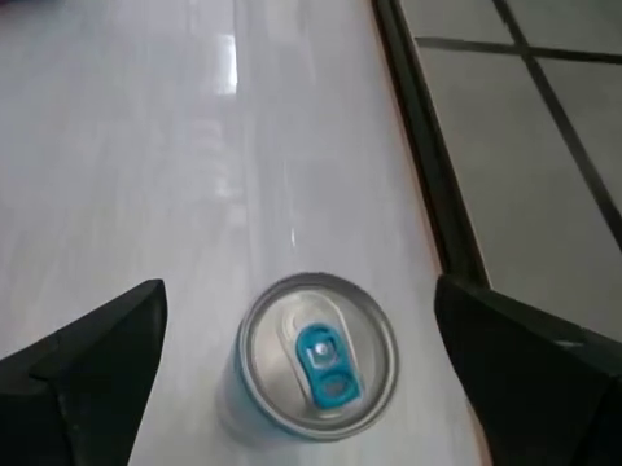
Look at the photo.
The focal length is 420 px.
**up or down, gripper frame, gripper line to the cylindrical blue-tabbed aluminium can at pixel [310, 377], how far**
0.031 m down

**What forward advance puts the fingertips level with the cylindrical blue-tabbed aluminium can at pixel [310, 377]?**
roughly 0.009 m

**Where is the cylindrical blue-tabbed aluminium can at pixel [310, 377] left-right relative to the gripper fingers, and how far?**
0.007 m to the right

